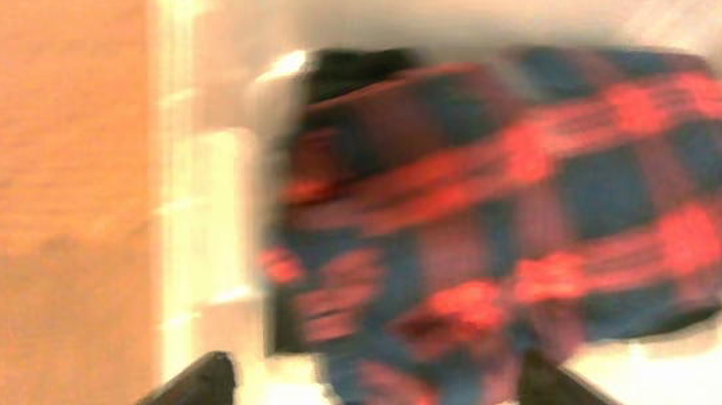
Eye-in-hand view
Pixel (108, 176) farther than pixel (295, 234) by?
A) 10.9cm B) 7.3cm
A
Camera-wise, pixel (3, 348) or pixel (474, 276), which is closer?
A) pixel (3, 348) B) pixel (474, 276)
B
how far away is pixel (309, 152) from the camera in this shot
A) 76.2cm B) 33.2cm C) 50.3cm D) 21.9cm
D
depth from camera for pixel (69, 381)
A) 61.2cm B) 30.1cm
B
